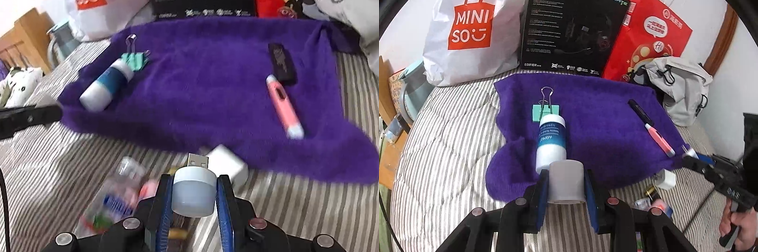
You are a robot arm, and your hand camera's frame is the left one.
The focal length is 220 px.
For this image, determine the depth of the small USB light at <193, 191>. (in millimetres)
106
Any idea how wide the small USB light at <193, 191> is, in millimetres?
22
